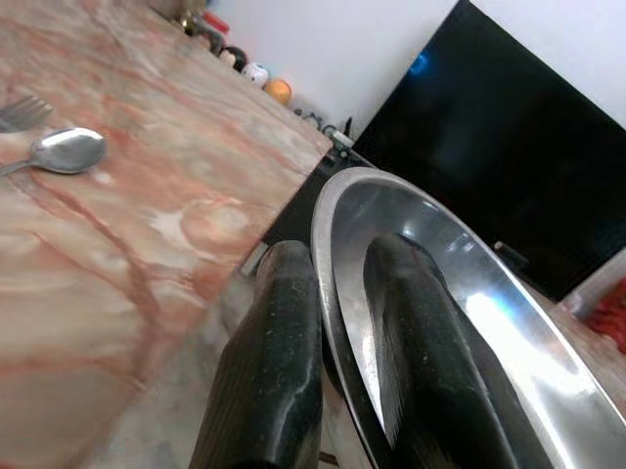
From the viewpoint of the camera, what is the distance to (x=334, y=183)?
5.27 inches

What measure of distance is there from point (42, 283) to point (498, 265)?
23.3cm

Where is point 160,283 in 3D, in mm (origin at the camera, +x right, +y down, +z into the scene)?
(-94, 29, 238)

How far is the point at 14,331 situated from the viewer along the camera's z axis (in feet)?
0.544

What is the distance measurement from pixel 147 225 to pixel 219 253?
5.5 cm

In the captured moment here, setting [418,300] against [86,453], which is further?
[86,453]

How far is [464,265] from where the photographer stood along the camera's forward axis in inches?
8.42

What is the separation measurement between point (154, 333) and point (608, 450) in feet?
0.721

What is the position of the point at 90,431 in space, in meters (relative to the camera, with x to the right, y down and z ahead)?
(-0.089, 0.077, 0.155)

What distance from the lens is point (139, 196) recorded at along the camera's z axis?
29.0 centimetres

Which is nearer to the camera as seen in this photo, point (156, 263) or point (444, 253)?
point (444, 253)

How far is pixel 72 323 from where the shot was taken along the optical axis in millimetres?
185

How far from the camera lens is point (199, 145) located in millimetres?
434

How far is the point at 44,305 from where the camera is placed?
18.3cm

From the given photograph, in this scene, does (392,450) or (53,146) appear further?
(53,146)

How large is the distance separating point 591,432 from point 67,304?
0.833ft

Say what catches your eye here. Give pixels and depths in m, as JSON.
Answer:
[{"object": "fork", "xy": [20, 112], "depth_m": 0.279}, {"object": "spoon", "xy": [63, 152], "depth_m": 0.273}]

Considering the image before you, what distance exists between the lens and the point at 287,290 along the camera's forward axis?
0.072 metres
